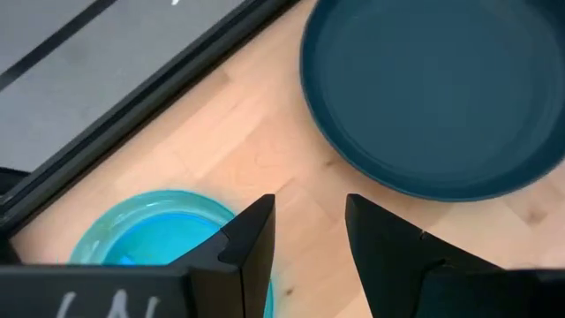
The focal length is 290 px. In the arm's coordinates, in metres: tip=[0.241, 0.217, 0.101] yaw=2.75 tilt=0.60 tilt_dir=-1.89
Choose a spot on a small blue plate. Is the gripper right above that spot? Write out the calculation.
Small blue plate: pixel (151, 234)
Where the gripper would land: (306, 222)
Offset right in the picture ≈ -0.117 m
Offset up in the picture ≈ -0.008 m
Picture right, in the arm's axes = (cos(yaw), sin(yaw)) = (cos(2.75), sin(2.75)) = (-0.924, 0.382)
Picture up, in the arm's axes = (-sin(yaw), cos(yaw)) = (-0.382, -0.924)
Move = offset right · picture right + offset up · picture up = -0.117 · (-0.924, 0.382) + (-0.008) · (-0.382, -0.924) = (0.111, -0.037) m
Goal = tip + move = (0.241, 0.217) + (0.111, -0.037) = (0.352, 0.180) m
Distance to move = √(0.111² + (-0.037)²) = 0.117 m
Lined up (within 0.02 m)? 0.117 ≥ 0.02, so no
